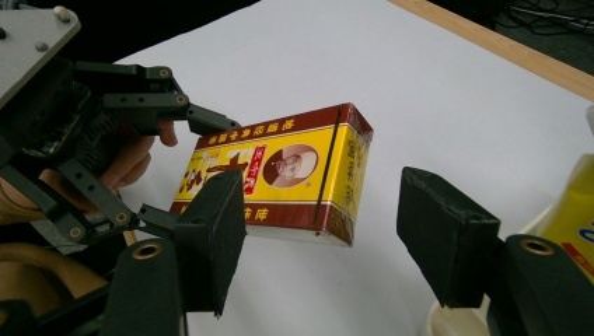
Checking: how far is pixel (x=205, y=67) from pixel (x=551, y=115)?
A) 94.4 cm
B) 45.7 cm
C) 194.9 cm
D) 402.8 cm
B
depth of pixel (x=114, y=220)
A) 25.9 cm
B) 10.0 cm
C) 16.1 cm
C
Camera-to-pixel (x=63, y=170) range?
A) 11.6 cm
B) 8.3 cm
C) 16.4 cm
C
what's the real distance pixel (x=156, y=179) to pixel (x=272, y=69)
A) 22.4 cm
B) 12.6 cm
A
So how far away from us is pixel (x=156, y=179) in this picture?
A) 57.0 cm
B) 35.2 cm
B
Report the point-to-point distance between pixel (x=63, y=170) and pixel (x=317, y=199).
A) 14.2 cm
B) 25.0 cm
A
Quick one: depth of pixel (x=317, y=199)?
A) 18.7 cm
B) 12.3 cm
B
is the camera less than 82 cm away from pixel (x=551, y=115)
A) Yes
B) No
A
